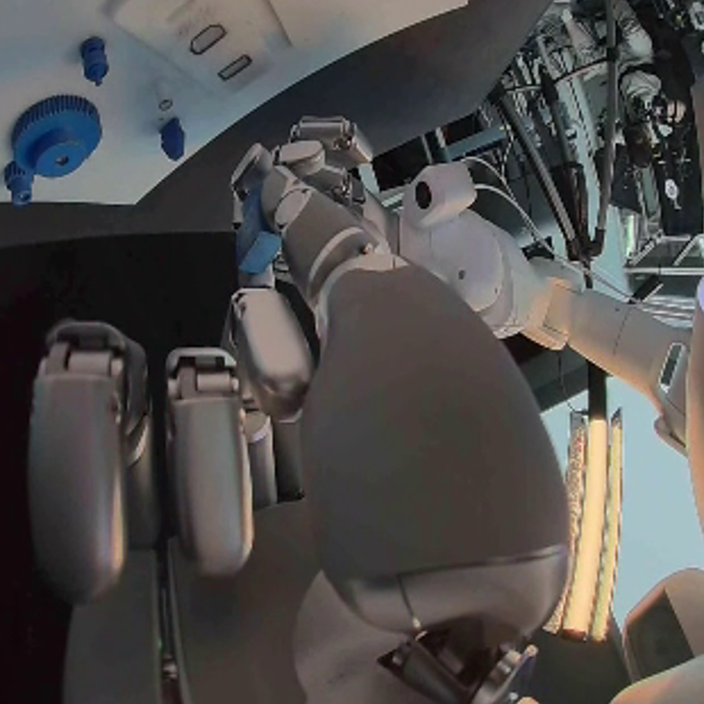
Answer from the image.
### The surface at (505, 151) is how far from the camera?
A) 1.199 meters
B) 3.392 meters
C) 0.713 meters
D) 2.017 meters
A

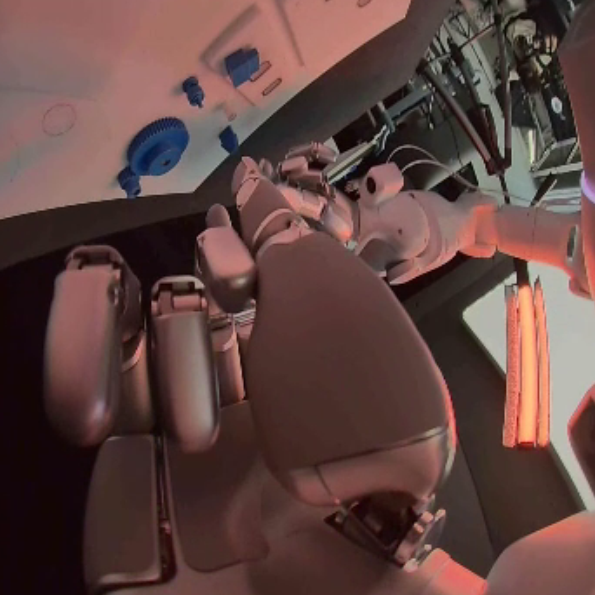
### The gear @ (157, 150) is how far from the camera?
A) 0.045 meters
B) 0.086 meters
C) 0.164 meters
C

